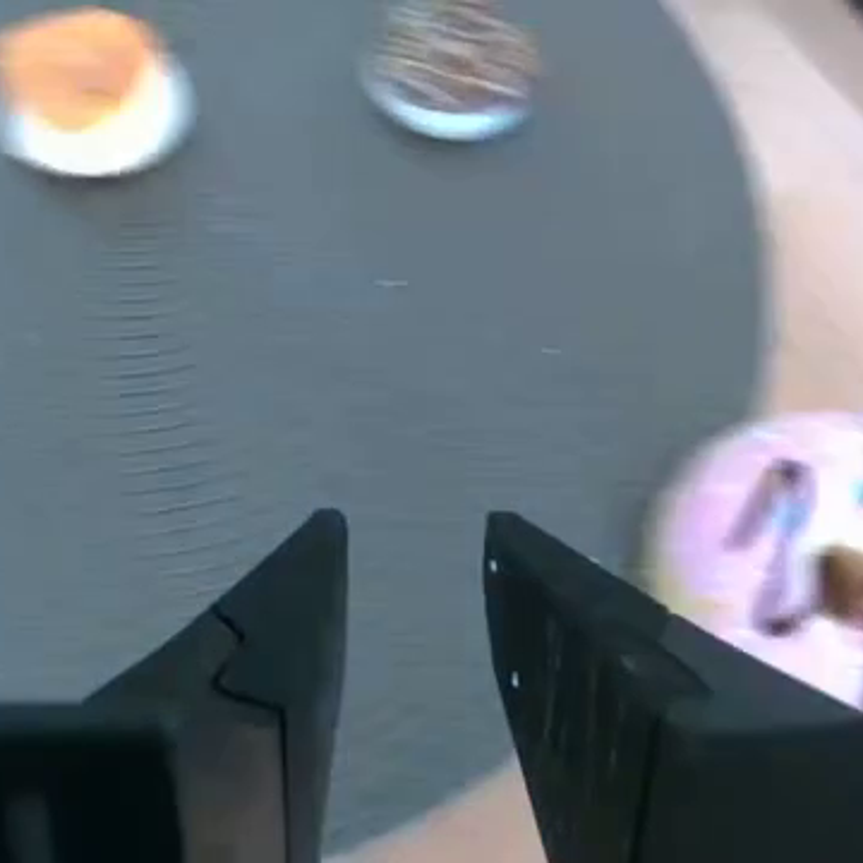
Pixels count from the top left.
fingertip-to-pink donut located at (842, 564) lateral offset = 3.7 inches to the right
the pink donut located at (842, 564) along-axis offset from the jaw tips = 1.9 inches
